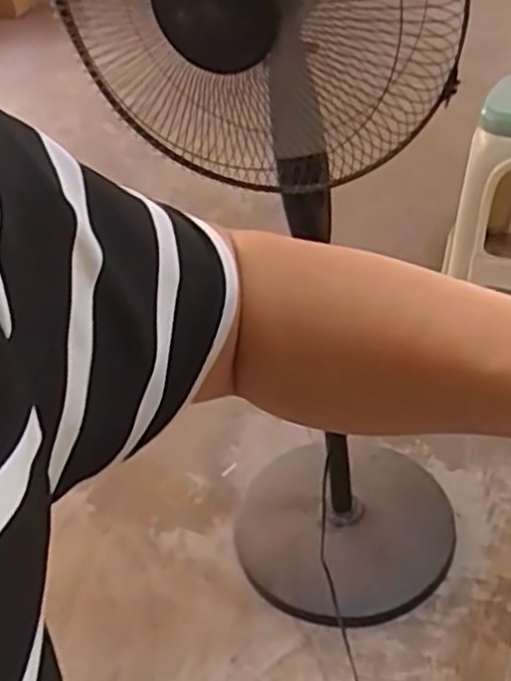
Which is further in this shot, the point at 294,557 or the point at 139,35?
the point at 294,557

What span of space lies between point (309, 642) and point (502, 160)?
37.87 inches

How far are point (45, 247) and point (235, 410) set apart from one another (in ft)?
4.237

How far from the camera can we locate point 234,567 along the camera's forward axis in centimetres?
122.8

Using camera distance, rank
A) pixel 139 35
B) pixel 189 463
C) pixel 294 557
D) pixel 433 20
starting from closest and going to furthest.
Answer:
1. pixel 433 20
2. pixel 139 35
3. pixel 294 557
4. pixel 189 463

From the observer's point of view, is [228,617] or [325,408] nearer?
[325,408]

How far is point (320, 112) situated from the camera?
870mm

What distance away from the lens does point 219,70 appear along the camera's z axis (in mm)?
681

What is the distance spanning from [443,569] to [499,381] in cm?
100.7

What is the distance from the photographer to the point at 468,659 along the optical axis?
1092 millimetres

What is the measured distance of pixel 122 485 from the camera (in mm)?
1379

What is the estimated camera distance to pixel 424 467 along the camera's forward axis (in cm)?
133.8

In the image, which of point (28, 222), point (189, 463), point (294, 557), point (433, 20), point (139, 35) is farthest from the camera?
point (189, 463)

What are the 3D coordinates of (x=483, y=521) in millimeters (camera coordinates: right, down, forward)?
(375, 295, 1259)

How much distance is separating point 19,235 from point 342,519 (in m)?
1.067

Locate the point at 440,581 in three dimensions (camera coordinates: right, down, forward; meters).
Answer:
(0.282, 0.363, 1.173)

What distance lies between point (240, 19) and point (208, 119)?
10.5cm

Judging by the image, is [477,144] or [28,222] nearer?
[28,222]

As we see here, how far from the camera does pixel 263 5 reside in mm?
614

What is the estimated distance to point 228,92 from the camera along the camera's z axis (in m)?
0.688

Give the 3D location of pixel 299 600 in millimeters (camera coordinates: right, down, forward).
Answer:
(66, 385, 1156)

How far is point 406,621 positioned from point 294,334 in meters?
0.919

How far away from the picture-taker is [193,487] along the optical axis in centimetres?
136.3
